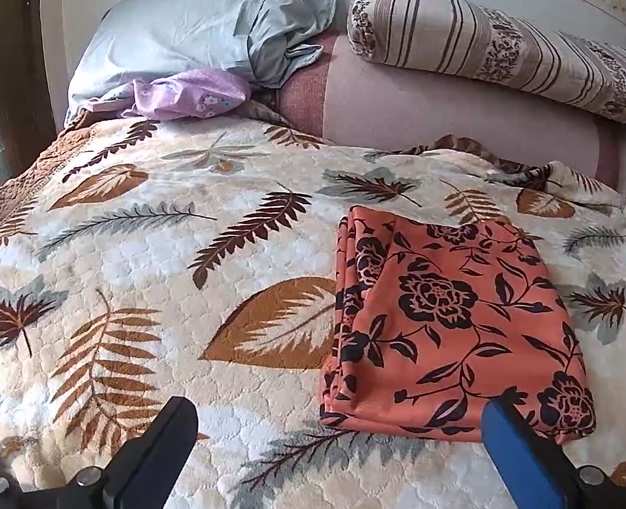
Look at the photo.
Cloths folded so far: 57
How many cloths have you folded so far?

57 cloths

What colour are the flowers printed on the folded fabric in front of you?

The flowers printed on the folded fabric are black.

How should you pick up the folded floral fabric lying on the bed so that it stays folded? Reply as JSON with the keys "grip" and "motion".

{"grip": "pinch all the layers together at the folded edge", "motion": "lift slowly and keep it level so the layers don't slip apart"}

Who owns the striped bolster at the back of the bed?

I can't tell from the photo who owns the bolster.

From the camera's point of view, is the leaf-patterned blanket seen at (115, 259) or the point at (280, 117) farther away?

the point at (280, 117)

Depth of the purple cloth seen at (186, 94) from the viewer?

around 59.9 centimeters

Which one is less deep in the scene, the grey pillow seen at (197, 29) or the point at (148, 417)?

the point at (148, 417)

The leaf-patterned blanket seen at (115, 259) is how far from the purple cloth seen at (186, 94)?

around 37.1 centimeters

